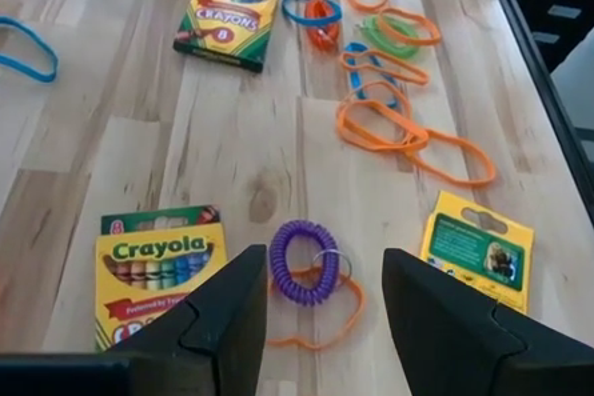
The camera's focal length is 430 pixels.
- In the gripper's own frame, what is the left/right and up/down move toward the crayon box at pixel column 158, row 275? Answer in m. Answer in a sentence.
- In the gripper's own frame, pointing the fingers straight at the crayon box at pixel column 158, row 275 calls for a shift of 0.081 m left and 0.065 m down.
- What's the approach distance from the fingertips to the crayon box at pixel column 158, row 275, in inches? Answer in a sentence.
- Along the gripper's pointing direction, the crayon box at pixel column 158, row 275 lies ahead of the fingertips by 4.4 in.
